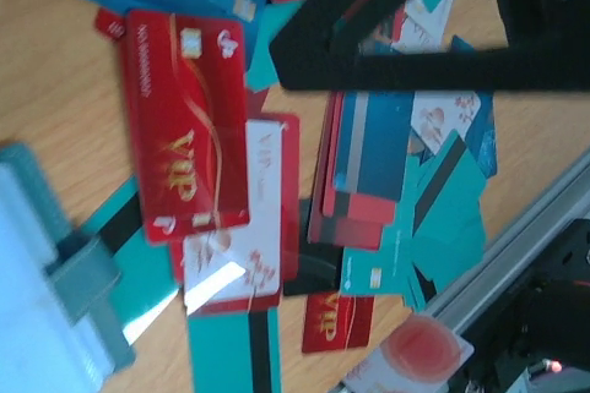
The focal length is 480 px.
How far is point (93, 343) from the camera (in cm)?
19.7
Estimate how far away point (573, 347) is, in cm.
33.4
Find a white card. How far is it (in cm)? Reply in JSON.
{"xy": [232, 263], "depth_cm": 23.6}
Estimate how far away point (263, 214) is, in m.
0.24
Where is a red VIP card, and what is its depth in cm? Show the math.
Location: (185, 59)
Opposite edges: (181, 16), (198, 232)
Size in pixels = √((198 - 181)² + (232 - 16)²) = 217 px
Physical size ≈ 9.3 cm
Depth = focal length × physical size / size in pixels = 480 × 9.3 / 217 = 20.6 cm
